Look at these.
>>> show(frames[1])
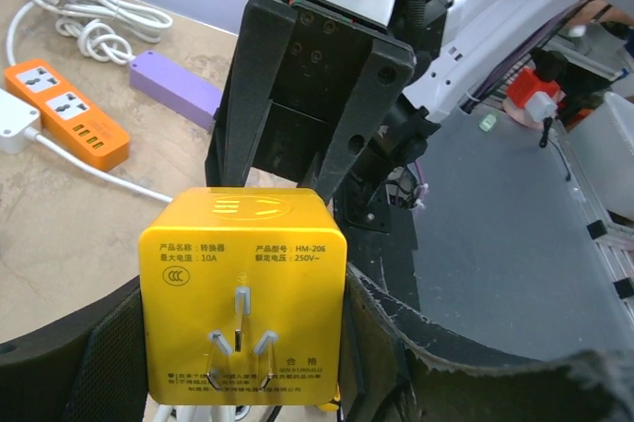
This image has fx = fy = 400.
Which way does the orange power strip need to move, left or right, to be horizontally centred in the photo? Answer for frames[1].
right
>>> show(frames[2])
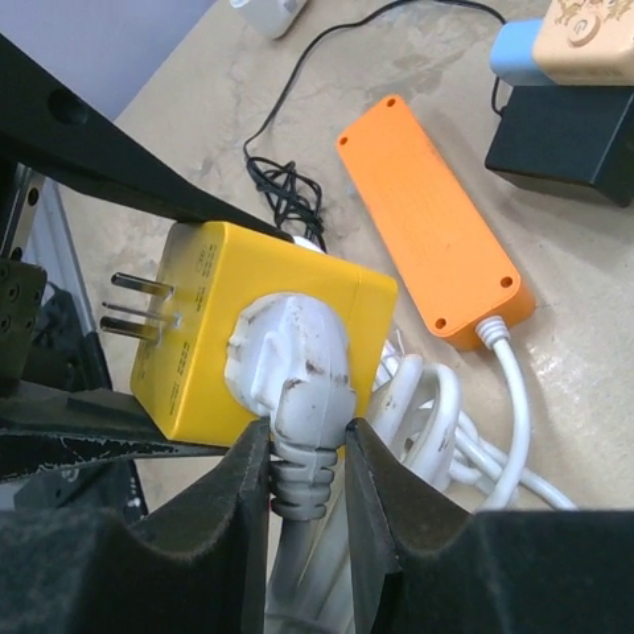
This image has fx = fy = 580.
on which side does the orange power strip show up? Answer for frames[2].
right
